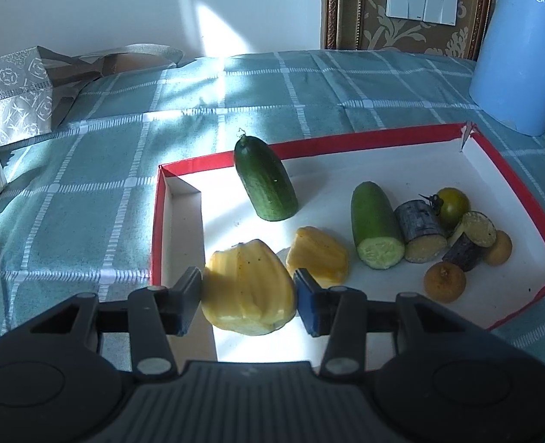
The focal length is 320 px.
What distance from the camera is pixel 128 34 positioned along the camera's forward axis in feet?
1.732

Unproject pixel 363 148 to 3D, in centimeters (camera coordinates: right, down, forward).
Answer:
(8.4, -6.5, 28.0)

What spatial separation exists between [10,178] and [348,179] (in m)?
0.376

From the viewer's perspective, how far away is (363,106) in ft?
1.192

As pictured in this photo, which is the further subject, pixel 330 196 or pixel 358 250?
pixel 330 196

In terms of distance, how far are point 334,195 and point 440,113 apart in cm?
22.7

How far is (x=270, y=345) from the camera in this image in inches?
7.39

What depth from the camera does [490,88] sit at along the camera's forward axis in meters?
0.353

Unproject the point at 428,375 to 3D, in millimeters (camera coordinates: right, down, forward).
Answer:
(34, 33, 57)

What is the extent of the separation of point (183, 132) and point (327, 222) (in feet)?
0.619

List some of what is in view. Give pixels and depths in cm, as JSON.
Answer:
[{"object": "red tray", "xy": [494, 200], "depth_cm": 26.0}]

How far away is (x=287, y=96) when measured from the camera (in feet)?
1.245

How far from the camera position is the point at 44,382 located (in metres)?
0.048

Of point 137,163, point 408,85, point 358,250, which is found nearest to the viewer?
point 358,250

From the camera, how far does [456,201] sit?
22.1cm

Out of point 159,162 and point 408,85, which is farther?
point 408,85

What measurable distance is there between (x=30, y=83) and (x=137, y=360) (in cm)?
41.7

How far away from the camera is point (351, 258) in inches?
8.89
